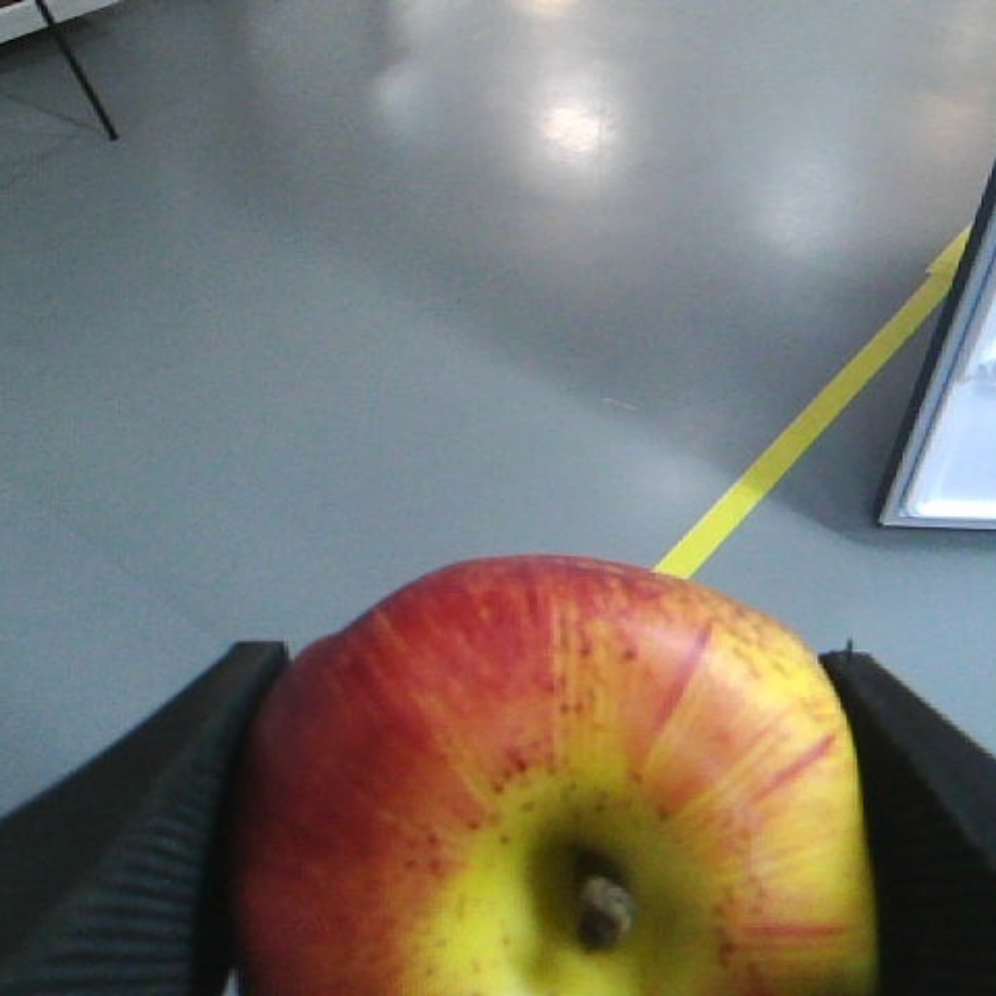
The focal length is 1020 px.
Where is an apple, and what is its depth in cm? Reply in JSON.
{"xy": [563, 777], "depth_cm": 8.6}
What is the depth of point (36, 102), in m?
2.769
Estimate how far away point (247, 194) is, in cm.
245.4
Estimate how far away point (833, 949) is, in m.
0.093
